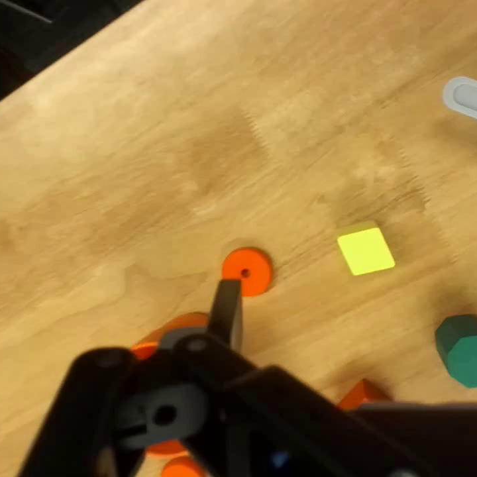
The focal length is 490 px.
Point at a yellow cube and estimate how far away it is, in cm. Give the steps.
Pixel: (362, 244)
Edge pixels: (354, 225), (374, 271)
Apparent size = √((374 − 354)² + (271 − 225)²) = 50 px
True size ≈ 3.3 cm
Depth = focal length × true size / apparent size = 490 × 3.3 / 50 = 32.3 cm
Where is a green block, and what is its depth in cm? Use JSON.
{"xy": [471, 350], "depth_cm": 32.0}
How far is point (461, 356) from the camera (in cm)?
32.2
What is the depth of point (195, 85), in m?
0.346
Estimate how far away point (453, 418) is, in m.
0.093
